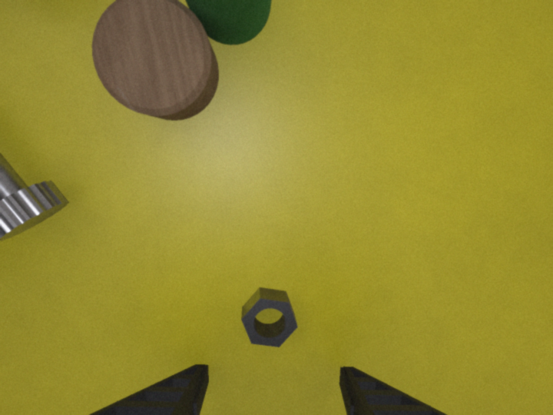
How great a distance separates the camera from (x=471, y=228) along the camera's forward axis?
11.3cm

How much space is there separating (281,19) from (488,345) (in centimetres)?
13.5

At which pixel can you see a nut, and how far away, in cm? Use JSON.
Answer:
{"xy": [272, 330], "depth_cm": 11.0}

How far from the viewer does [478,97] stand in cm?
10.4

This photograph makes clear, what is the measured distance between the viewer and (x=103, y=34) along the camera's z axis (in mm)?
74

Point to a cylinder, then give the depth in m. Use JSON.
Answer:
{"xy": [155, 58], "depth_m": 0.076}

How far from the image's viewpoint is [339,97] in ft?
0.333

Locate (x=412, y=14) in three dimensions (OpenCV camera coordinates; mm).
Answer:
(41, -58, 98)

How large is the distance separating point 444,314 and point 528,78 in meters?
0.083

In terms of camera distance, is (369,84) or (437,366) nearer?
(369,84)

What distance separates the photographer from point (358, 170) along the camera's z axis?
10.6 centimetres

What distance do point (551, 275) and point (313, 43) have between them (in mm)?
117

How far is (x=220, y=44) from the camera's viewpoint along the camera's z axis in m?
0.096

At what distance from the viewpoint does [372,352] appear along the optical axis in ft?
0.393

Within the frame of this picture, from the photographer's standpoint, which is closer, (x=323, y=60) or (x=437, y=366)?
(x=323, y=60)

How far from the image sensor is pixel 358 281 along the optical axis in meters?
0.114

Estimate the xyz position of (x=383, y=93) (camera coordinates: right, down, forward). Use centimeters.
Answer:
(3.3, -3.5, 10.2)

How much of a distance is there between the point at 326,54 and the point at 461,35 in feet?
0.138
